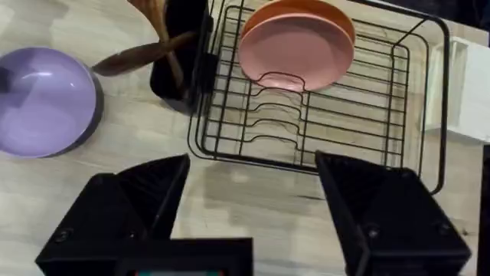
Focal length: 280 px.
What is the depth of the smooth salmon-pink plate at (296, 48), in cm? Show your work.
True size ≈ 17.3 cm
Edges: (238, 52), (353, 52)
Size in pixels = 353 − 238 = 115 px
Depth = focal length × true size / size in pixels = 280 × 17.3 / 115 = 42.1 cm
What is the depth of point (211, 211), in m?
0.470
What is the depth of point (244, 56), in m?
0.448
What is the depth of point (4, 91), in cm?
44.5
